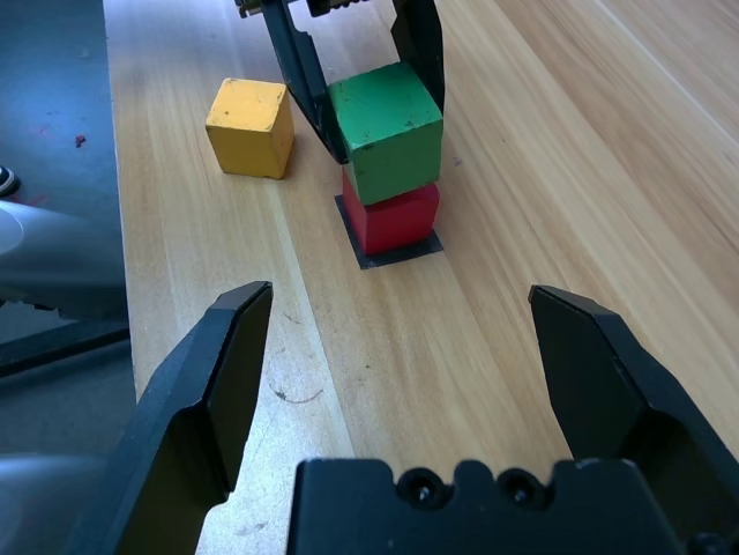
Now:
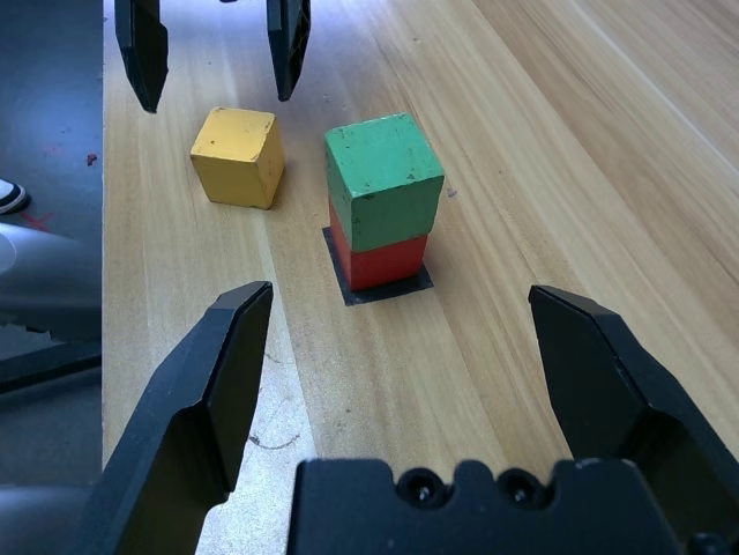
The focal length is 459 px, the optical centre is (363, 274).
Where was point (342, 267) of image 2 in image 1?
[355, 233]
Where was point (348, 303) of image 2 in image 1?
[362, 267]
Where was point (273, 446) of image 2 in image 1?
[298, 401]
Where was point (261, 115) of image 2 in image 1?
[272, 85]
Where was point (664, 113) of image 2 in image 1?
[661, 81]
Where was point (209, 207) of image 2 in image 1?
[223, 178]
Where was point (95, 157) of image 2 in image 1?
[84, 139]
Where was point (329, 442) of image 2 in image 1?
[351, 395]
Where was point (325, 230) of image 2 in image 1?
[337, 198]
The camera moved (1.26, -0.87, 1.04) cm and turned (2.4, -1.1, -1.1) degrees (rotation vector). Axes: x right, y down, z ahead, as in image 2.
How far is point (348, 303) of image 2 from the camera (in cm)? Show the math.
Same point in image 1: (362, 267)
Lens distortion: small
With the camera's turn undone = (362, 267) rotated by (-2.4, 1.1, 1.1) degrees = (371, 286)
Shift in x = 371 - 348 = 23 px
Pixels from centre = 371 - 363 = 8 px
Depth = (focal length * move right - pixels from centre * move ahead) / shift = (459 * 1.26 - 8 * 1.04) / 23 = (578.34 - 8.32) / 23 = 570.02 / 23 = 24.8 cm
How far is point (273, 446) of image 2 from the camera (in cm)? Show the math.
Same point in image 1: (298, 401)
Lens distortion: small
With the camera's turn undone = (298, 401) rotated by (-2.4, 1.1, 1.1) degrees = (304, 420)
Shift in x = 304 - 273 = 31 px
Pixels from centre = 304 - 363 = -59 px
Depth = (focal length * move right - pixels from centre * move ahead) / shift = (459 * 1.26 - (-59) * 1.04) / 31 = (578.34 - (-61.36)) / 31 = 639.7 / 31 = 20.6 cm
